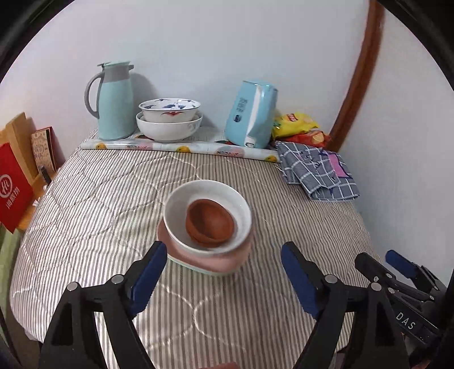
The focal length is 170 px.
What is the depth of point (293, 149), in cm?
45.6
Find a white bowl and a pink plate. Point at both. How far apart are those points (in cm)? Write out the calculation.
White bowl: pixel (188, 192), depth: about 26.0 cm
Pink plate: pixel (227, 263), depth: about 23.1 cm
Offset in the image plane: about 11.5 cm
Depth offset = 26.0 - 23.1 = 2.9 cm
Distance = sqrt(offset in the image plane^2 + depth offset^2) = sqrt(11.5^2 + 2.9^2) = 11.9 cm
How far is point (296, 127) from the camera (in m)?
0.514
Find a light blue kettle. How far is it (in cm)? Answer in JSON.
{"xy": [251, 118], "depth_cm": 43.1}
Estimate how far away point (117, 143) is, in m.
0.398
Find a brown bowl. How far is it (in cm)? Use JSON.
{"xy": [210, 224], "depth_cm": 25.6}
